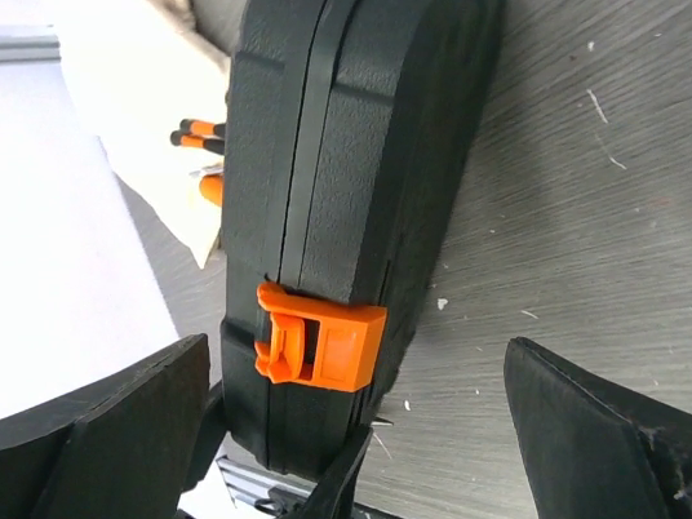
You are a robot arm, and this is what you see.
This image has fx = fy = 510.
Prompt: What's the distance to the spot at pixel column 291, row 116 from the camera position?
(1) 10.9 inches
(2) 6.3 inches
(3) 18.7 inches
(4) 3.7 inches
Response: (2)

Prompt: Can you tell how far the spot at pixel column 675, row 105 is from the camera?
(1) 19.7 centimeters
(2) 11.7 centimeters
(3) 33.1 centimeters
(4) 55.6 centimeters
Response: (1)

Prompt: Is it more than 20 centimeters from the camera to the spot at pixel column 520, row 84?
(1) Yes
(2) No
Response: (1)

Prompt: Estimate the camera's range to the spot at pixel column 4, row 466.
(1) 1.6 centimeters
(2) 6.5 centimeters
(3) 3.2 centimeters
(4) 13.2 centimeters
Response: (2)

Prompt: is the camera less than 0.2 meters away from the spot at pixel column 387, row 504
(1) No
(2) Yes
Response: (1)

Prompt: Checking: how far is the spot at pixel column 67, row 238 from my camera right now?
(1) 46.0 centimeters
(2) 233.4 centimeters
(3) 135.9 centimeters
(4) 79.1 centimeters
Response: (4)

